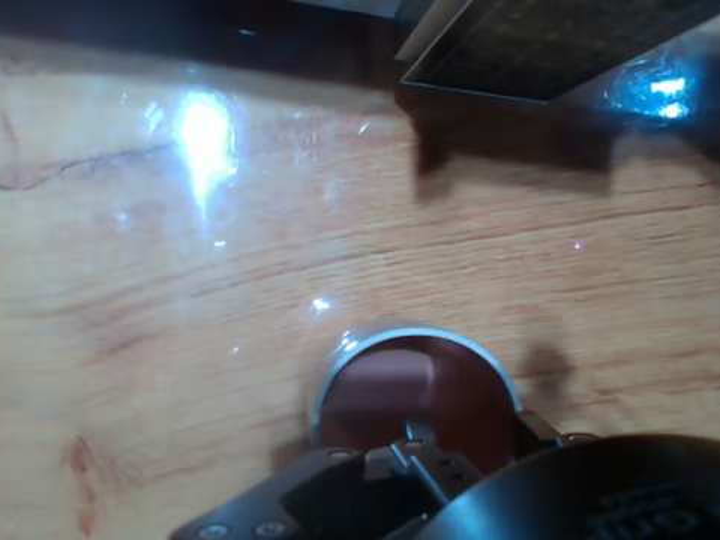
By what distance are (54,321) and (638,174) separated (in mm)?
321

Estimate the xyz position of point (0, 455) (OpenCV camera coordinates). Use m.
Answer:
(-0.179, 0.092, 0.338)

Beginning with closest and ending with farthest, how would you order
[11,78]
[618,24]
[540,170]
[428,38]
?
[618,24], [428,38], [11,78], [540,170]

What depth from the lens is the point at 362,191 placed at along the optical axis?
0.36m

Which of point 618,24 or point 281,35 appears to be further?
point 281,35

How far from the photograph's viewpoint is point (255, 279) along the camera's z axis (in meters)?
0.35

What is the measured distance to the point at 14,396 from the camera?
338 millimetres

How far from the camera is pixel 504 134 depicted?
37.0 centimetres

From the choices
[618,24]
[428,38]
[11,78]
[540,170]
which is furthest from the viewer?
[540,170]

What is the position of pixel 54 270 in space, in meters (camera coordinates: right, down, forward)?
(-0.152, 0.000, 0.339)

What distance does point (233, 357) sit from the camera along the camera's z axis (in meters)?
0.35

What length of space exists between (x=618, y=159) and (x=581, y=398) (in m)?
0.14

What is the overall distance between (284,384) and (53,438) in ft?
0.39

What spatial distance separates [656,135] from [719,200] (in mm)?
53

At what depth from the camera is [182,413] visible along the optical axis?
1.148 feet

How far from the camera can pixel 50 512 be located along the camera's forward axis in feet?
1.12

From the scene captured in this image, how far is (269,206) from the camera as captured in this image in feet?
1.16

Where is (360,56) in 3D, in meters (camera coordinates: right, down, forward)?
(0.000, -0.112, 0.357)

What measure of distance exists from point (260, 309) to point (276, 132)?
3.64 inches

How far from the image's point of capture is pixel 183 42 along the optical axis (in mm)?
344

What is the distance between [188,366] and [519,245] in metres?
0.19

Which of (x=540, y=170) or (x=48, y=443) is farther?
(x=540, y=170)

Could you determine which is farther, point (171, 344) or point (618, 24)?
point (171, 344)
